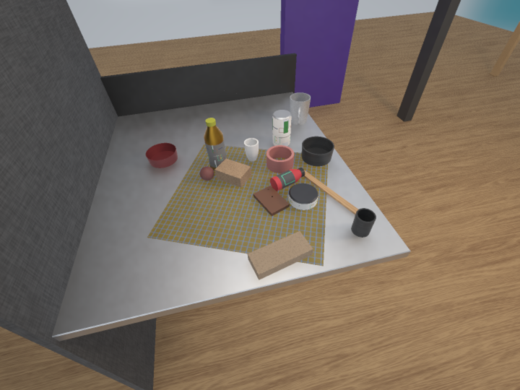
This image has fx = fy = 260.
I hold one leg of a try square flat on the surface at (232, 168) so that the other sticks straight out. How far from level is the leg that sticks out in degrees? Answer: 90
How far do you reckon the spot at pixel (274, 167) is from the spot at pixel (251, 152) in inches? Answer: 3.8
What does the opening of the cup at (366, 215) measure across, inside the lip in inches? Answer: 1.6
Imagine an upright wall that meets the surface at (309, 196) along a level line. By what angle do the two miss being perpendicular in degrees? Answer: 1
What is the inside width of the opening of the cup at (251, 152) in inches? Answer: 1.6
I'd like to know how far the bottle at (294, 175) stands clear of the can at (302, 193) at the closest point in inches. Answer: 0.8
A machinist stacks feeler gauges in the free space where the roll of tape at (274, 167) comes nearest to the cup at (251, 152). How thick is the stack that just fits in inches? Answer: 1.3
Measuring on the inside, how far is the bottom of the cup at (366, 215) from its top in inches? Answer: 2.2
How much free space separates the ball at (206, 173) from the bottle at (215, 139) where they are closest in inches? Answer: 0.8
